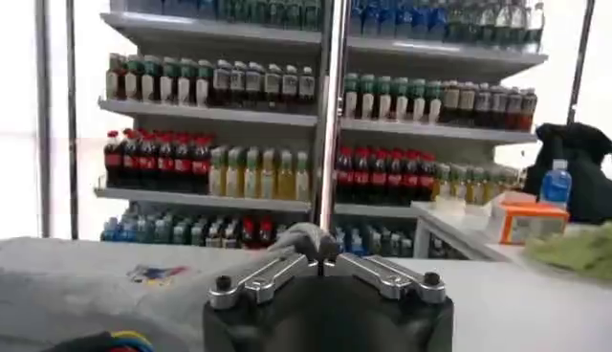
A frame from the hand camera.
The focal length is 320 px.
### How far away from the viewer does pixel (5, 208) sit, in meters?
1.928 m

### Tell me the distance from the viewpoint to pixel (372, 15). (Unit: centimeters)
131.5 cm

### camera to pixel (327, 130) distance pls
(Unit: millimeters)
1162 mm

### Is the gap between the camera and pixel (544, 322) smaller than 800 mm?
yes

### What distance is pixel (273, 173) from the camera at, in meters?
1.324 m

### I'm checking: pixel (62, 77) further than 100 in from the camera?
no

